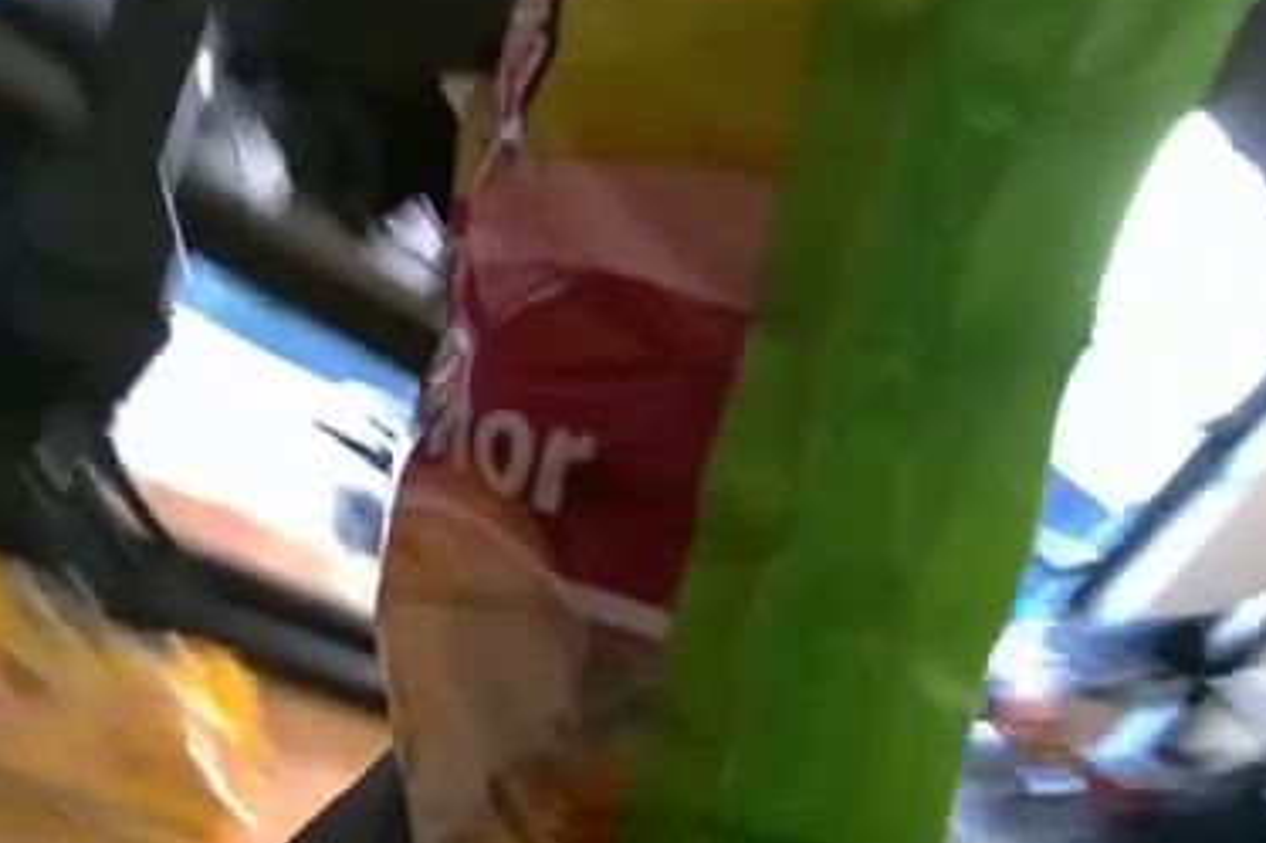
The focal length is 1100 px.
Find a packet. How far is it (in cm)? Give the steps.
Location: (749, 556)
Endpoints: (425, 423), (1001, 632)
Size in pixels = sqrt((1001 - 425)**2 + (632 - 423)**2) = 613 px
True size ~ 3.7 cm
Depth = focal length * true size / size in pixels = 1100 * 3.7 / 613 = 6.6 cm
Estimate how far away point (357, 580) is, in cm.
69.2
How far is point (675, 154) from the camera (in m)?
0.060
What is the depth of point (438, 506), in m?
0.072
